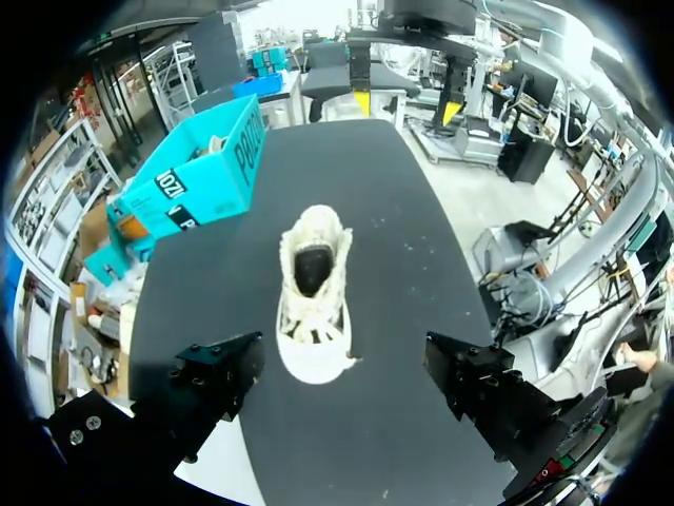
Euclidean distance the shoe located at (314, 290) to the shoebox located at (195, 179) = 31.1 centimetres
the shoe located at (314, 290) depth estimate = 26.3 centimetres
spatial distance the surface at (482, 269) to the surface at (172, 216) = 128.0 centimetres
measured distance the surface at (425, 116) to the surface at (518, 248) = 218.4 centimetres
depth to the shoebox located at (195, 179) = 32.9 centimetres
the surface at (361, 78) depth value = 17.0 centimetres
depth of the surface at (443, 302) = 31.7 centimetres
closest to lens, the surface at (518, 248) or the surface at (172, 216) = the surface at (172, 216)
